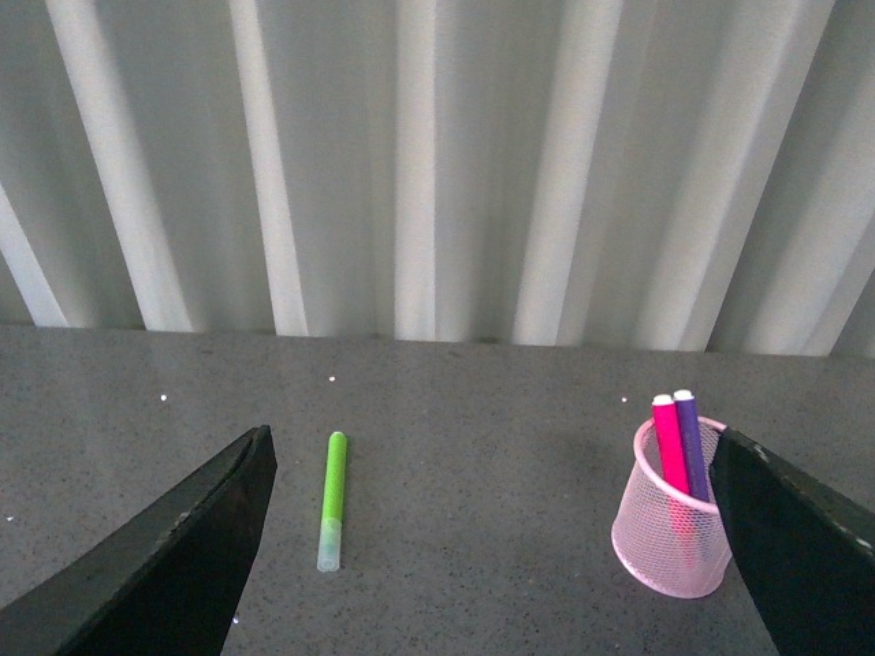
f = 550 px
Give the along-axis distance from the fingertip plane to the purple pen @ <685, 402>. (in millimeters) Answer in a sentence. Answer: The approach depth from the fingertips to the purple pen @ <685, 402> is about 218mm.
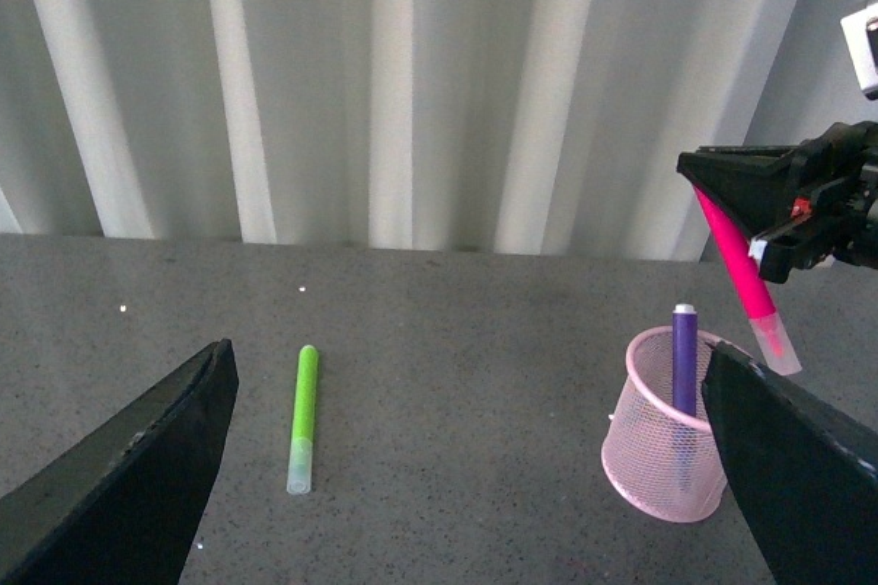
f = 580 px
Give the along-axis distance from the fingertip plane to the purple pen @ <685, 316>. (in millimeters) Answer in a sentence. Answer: The approach depth from the fingertips to the purple pen @ <685, 316> is about 225mm.
